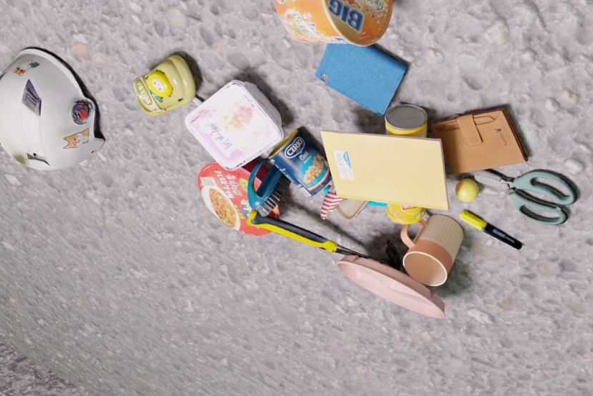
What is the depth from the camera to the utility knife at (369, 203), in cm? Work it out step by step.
Opposite edges: (322, 189), (386, 205)
True size parallel to the image plane ≈ 12.6 cm
Apparent size = √((386 − 322)² + (205 − 189)²) = 66 px
Focal length ≈ 660 px
Depth = focal length × true size / apparent size = 660 × 12.6 / 66 = 126.0 cm
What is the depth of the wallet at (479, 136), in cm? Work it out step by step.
Opposite edges: (431, 126), (527, 159)
True size parallel to the image plane ≈ 16.3 cm
Apparent size = √((527 − 431)² + (159 − 126)²) = 102 px
Depth = focal length × true size / apparent size = 660 × 16.3 / 102 = 105.5 cm
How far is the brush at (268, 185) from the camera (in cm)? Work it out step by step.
Opposite edges: (279, 169), (250, 208)
True size parallel to the image plane ≈ 9.1 cm
Apparent size = √((279 − 250)² + (208 − 169)²) = 49 px
Depth = focal length × true size / apparent size = 660 × 9.1 / 49 = 122.6 cm
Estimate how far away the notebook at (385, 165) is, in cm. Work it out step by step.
Opposite edges: (328, 163), (445, 172)
True size parallel to the image plane ≈ 19.4 cm
Apparent size = √((445 − 328)² + (172 − 163)²) = 117 px
Depth = focal length × true size / apparent size = 660 × 19.4 / 117 = 109.4 cm
